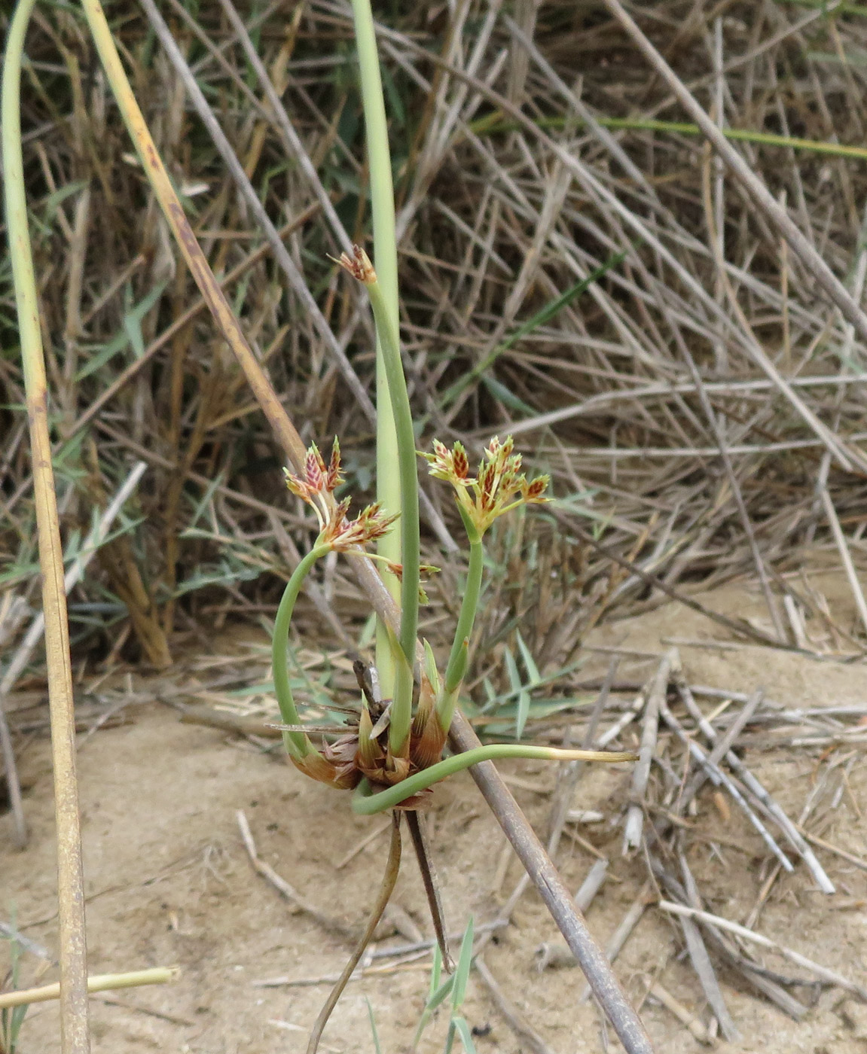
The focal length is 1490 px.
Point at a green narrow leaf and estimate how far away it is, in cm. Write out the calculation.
Location: (463, 967)
Edges: (455, 1012), (471, 916)
Apparent span = √((471 − 455)² + (1012 − 916)²) = 97 px
Actual span ≈ 2.2 cm
Depth = focal length × actual span ÷ apparent span = 1490 × 2.2 ÷ 97 = 33.8 cm
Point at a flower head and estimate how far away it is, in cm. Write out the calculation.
Location: (487, 481)
Edges: (423, 455), (547, 500)
Apparent span = √((547 − 423)² + (500 − 455)²) = 132 px
Actual span ≈ 2.6 cm
Depth = focal length × actual span ÷ apparent span = 1490 × 2.6 ÷ 132 = 29.3 cm
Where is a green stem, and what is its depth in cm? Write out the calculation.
Location: (408, 511)
Edges: (379, 284), (400, 747)
Apparent span = √((400 − 379)² + (747 − 284)²) = 463 px
Actual span ≈ 8.7 cm
Depth = focal length × actual span ÷ apparent span = 1490 × 8.7 ÷ 463 = 28.0 cm
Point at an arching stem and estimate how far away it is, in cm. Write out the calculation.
Location: (460, 764)
Edges: (352, 796), (635, 753)
Apparent span = √((635 − 352)² + (796 − 753)²) = 286 px
Actual span ≈ 5.7 cm
Depth = focal length × actual span ÷ apparent span = 1490 × 5.7 ÷ 286 = 29.7 cm
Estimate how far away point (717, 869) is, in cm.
46.5
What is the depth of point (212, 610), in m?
0.64
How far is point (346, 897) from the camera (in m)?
0.47
